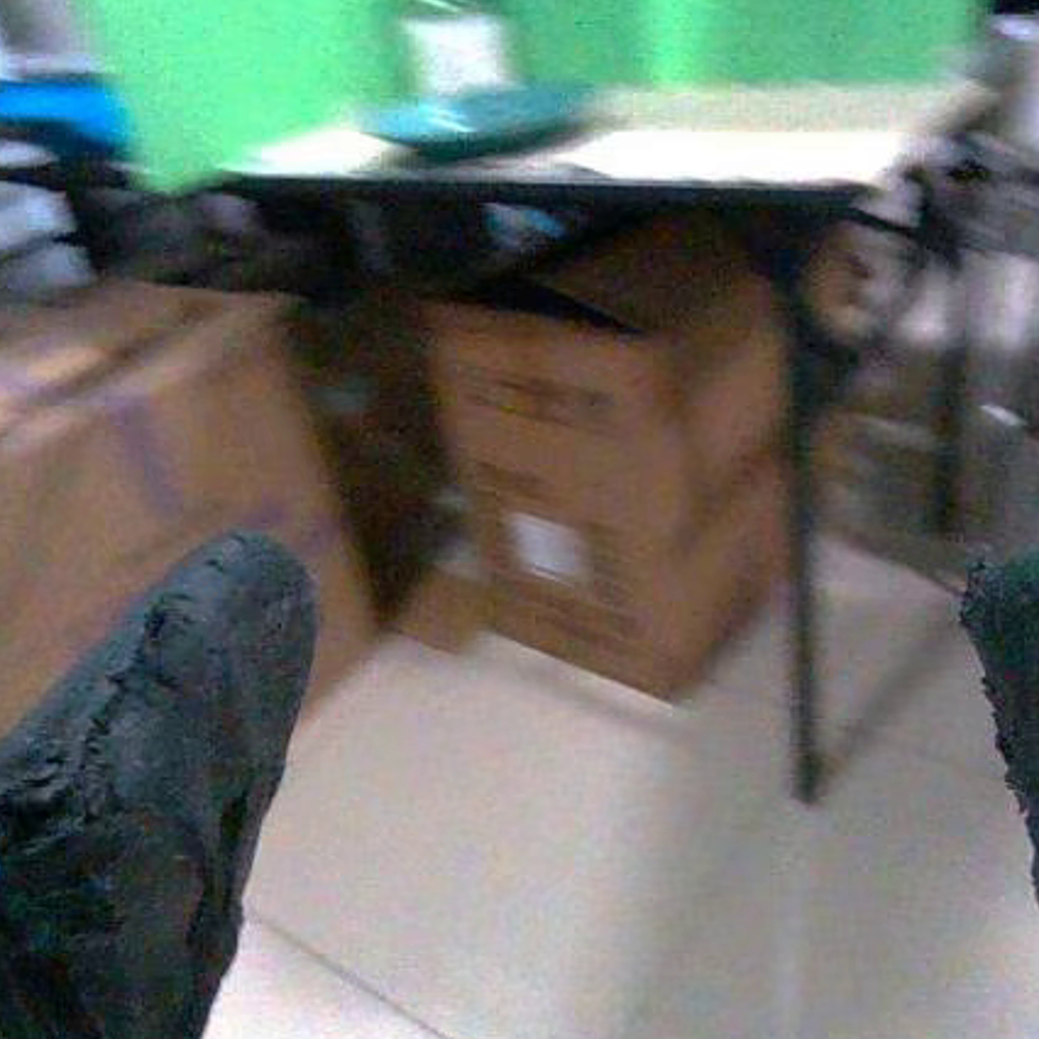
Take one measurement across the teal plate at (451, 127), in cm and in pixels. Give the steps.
True size ≈ 18.7 cm
Opposite edges: (374, 136), (582, 112)
Size in the image = sqrt((582 - 374)^2 + (136 - 112)^2) = 209 px
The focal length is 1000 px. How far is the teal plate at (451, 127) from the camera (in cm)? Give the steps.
Distance from the camera = focal length * true size / size in the image = 1000 * 18.7 / 209 = 89.5 cm
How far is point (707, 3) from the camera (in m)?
0.993
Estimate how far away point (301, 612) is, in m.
0.096
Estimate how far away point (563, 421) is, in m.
1.091
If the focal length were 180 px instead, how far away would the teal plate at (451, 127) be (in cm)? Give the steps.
Distance from the camera = focal length * true size / size in the image = 180 * 18.7 / 209 = 16.1 cm
